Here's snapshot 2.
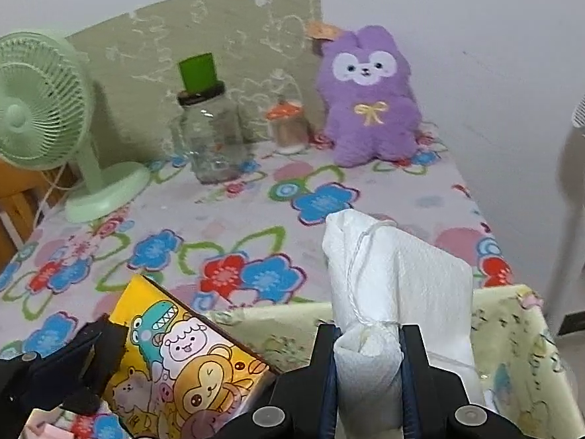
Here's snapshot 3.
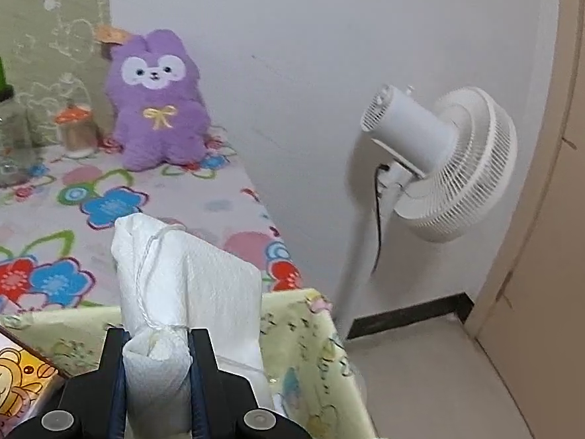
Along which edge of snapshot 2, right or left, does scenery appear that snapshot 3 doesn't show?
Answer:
left
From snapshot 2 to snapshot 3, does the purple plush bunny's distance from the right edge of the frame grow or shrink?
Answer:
grow
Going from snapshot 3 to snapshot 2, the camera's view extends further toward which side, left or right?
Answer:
left
